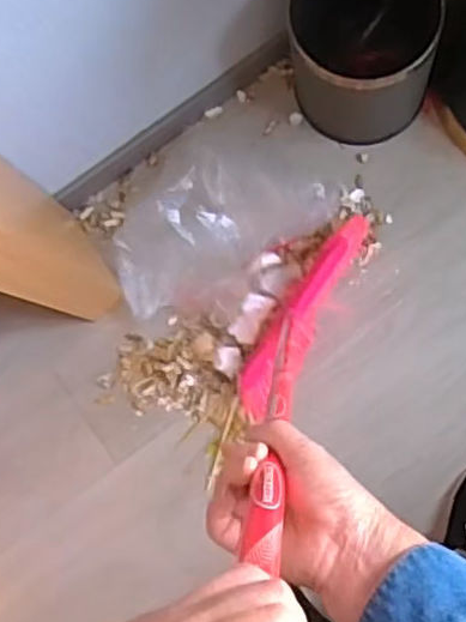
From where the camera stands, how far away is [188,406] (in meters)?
1.244

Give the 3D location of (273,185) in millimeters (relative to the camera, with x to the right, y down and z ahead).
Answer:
(62, -190, 1170)

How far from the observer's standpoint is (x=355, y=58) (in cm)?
113.4

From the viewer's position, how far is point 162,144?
1.229 metres

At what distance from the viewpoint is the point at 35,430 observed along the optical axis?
129.3 centimetres

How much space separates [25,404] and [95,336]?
0.540 feet

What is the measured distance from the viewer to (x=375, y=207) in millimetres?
1186

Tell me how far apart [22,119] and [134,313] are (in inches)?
12.93

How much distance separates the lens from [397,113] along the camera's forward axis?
1.153 m

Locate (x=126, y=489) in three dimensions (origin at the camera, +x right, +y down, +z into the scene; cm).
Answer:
(-16.9, 28.5, 127.1)

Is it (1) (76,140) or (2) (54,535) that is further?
(2) (54,535)

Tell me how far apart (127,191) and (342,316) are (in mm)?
397

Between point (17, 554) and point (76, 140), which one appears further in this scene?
point (17, 554)

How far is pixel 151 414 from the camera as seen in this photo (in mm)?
1256

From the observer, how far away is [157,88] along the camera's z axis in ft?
3.619

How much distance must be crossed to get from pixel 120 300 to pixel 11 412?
25.7 cm

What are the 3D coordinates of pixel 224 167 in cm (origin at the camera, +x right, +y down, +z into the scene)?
(-1.2, -21.7, 117.3)

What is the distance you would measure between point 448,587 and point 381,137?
0.891 metres

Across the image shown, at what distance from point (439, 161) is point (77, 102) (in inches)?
21.06

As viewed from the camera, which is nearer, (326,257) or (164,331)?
(326,257)

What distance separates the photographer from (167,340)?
4.071ft
